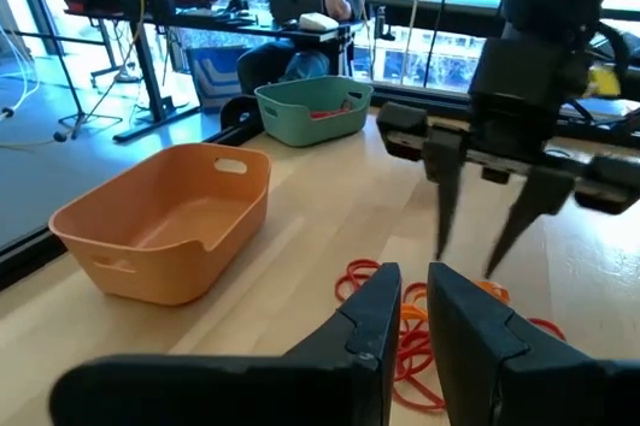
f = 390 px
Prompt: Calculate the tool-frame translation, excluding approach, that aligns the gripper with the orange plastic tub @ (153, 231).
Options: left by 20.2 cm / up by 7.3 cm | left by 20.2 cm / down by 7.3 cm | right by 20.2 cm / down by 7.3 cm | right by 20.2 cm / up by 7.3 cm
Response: left by 20.2 cm / down by 7.3 cm

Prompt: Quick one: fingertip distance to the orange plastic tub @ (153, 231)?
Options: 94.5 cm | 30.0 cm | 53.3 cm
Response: 30.0 cm

